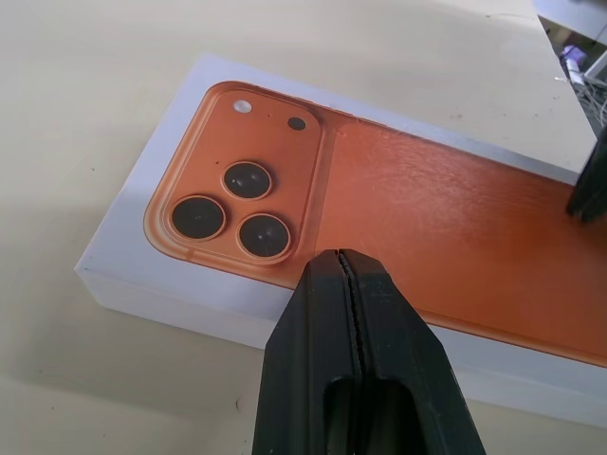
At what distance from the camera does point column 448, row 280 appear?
11.1 cm.

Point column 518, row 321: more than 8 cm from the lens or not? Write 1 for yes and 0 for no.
1

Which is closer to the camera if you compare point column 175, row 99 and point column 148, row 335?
Point column 148, row 335.

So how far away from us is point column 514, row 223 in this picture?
12.5 cm.

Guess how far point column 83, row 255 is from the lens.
9.1 cm.

